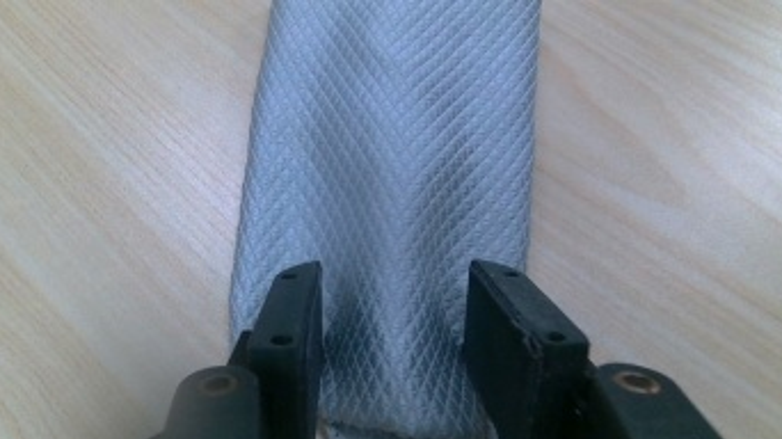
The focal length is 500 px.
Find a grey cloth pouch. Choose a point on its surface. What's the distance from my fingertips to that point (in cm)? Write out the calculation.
Where the fingertips would meet: at (390, 302), depth ≈ 11.2 cm
Grey cloth pouch: at (387, 181), depth ≈ 10.8 cm
Ahead = object depth − fingertip depth = 10.8 − 11.2 = -0.4 cm
Right of the fingertips ≈ -0.1 cm
Down from the fingertips ≈ -2.7 cm
Straight-line distance = √(ahead² + right² + down²) = √((-0.4)² + (-0.1)² + (-2.7)²) = 2.7 cm
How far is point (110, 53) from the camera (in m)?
0.145
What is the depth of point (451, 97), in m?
0.120
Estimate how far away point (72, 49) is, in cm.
14.6
